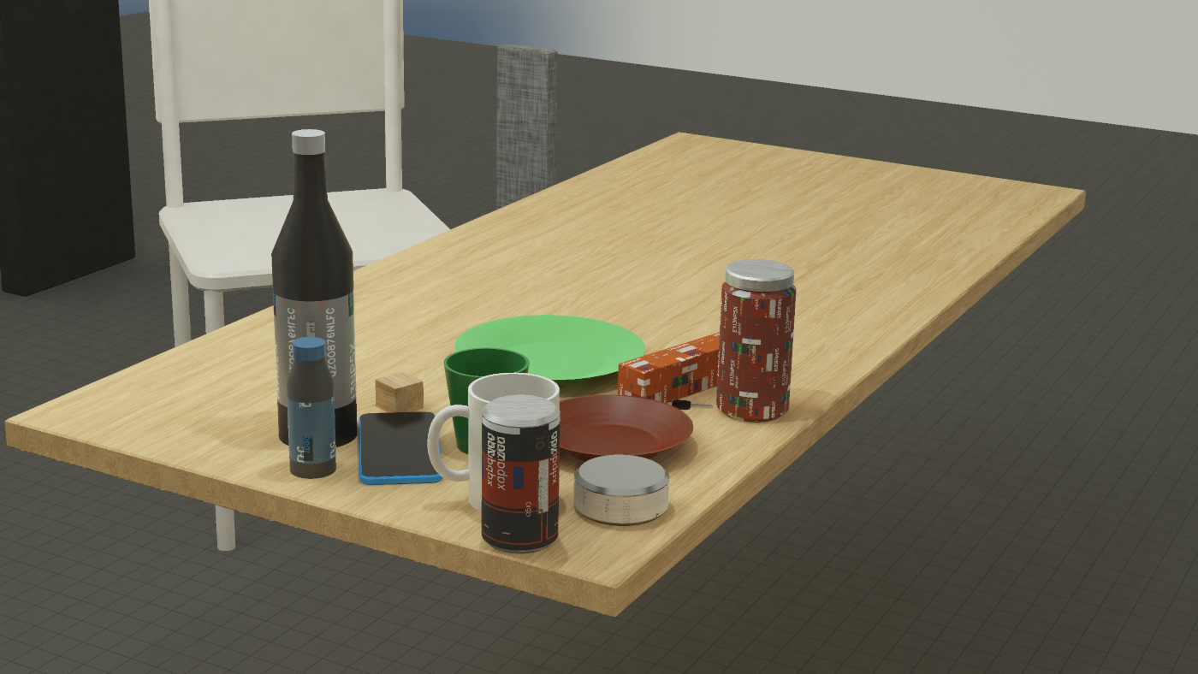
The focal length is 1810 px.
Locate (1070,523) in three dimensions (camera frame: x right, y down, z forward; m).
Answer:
(0.789, 0.313, 3.023)

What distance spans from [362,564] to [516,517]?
4.457 ft

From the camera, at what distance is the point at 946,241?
2.449 m

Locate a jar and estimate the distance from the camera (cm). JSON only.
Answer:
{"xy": [756, 340], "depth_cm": 178.8}

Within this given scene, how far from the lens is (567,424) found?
1.783 metres

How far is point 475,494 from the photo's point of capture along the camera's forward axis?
1611 millimetres

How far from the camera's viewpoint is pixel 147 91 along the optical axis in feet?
19.914

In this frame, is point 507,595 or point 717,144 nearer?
point 507,595

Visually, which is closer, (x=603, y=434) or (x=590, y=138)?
(x=603, y=434)

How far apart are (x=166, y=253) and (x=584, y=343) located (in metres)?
2.552

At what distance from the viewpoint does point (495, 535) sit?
5.021 ft

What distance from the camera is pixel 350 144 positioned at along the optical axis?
5.418 metres

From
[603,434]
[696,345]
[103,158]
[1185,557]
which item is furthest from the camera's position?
[103,158]

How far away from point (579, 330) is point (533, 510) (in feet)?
1.771

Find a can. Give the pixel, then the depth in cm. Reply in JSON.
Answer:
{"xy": [520, 473], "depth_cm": 150.4}

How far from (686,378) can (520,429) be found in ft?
1.374

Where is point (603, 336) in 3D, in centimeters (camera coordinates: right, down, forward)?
(0.5, 0.0, 201.7)

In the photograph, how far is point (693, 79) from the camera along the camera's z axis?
21.159ft

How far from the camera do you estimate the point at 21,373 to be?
3572mm
